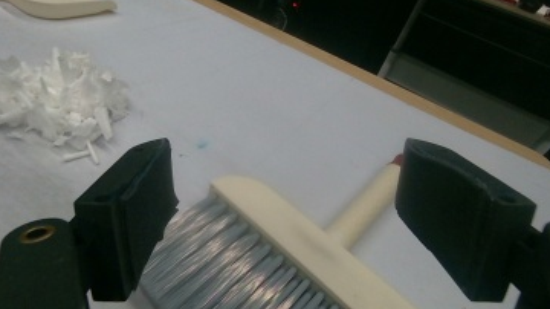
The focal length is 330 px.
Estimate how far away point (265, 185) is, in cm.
24.3
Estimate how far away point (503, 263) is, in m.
0.07
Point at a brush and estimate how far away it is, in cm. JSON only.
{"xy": [249, 273], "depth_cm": 19.6}
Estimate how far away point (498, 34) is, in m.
1.29
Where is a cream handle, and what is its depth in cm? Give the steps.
Location: (346, 230)
Edges: (361, 193), (381, 212)
Size in the image = √((381 - 361)² + (212 - 193)²) = 28 px
True size ≈ 2.1 cm
Distance = focal length × true size / size in the image = 330 × 2.1 / 28 = 24.8 cm
